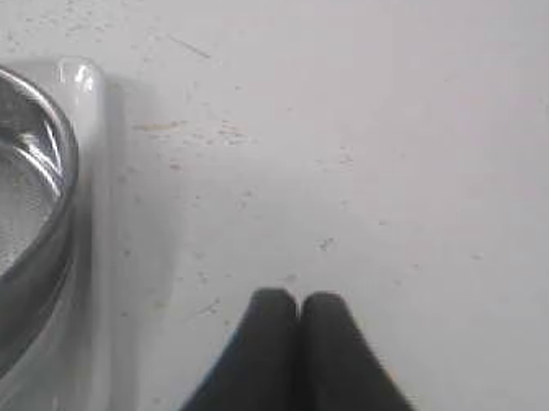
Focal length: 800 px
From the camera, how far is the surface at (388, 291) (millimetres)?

Approximately 343 millimetres.

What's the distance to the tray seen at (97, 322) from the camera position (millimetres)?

It's about 329 millimetres away.

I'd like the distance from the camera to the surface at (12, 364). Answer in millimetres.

The depth is 307 millimetres.

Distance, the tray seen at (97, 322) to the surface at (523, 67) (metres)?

Roughly 0.290 metres in a straight line.

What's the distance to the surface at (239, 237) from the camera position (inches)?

Roughly 14.5 inches.

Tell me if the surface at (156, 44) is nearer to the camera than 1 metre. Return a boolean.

true

